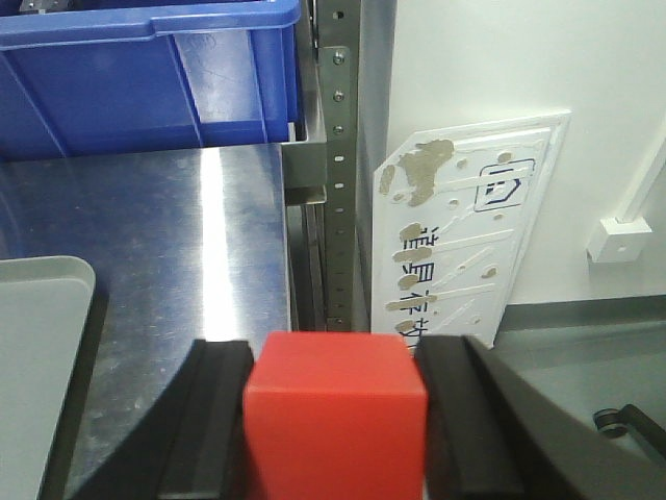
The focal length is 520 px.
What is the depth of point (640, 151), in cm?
87.1
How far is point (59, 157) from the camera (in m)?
0.505
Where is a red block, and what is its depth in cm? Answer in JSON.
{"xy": [336, 401], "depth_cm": 8.8}
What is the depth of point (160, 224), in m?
0.435
